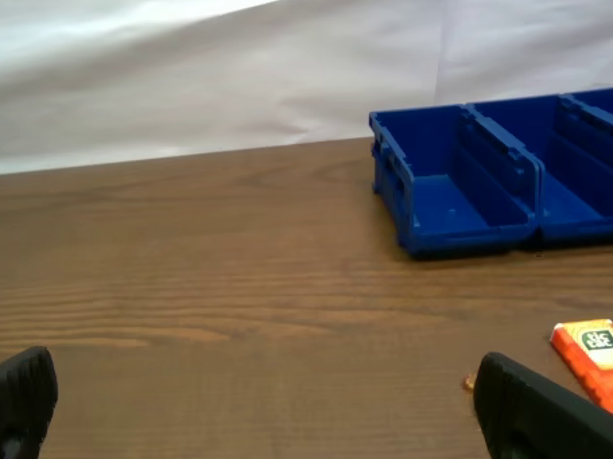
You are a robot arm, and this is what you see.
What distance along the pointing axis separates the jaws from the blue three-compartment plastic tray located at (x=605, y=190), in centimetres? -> 30.1 cm.
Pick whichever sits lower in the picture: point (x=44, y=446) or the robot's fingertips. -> Point (x=44, y=446).
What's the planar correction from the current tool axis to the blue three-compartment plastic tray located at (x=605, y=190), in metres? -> Right 0.289 m; down 0.075 m.
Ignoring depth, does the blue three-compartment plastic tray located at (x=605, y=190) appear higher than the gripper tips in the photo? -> Yes.
